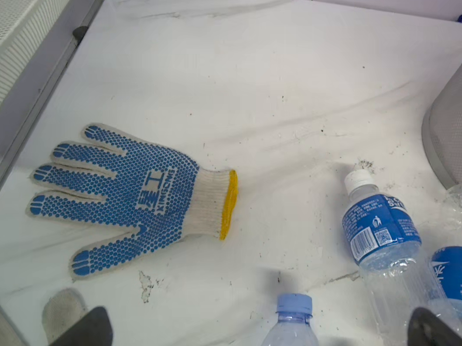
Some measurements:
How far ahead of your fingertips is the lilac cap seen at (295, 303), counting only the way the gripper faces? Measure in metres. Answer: The lilac cap seen at (295, 303) is 0.109 m ahead.
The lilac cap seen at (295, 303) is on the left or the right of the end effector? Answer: Right, as far as I can tell.
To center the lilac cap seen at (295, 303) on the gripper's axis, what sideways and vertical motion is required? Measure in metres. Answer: Aligning the claw with the lilac cap seen at (295, 303) in the tool frame takes 0.030 m right and 0.127 m down.
